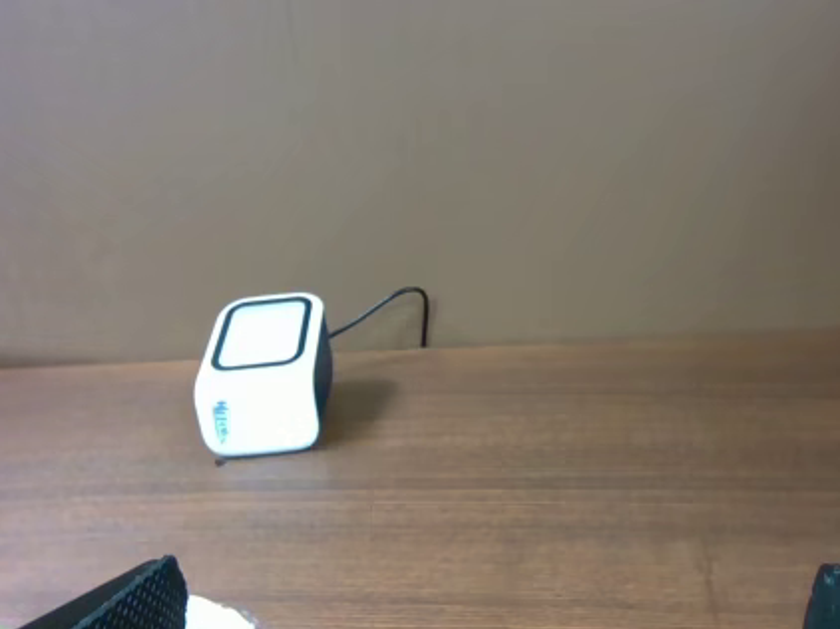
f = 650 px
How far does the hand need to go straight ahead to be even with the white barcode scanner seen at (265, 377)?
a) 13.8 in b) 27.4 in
a) 13.8 in
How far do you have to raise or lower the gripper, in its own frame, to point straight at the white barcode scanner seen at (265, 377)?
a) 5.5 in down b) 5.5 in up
a) 5.5 in down
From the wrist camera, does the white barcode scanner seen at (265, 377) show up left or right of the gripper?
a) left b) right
a) left
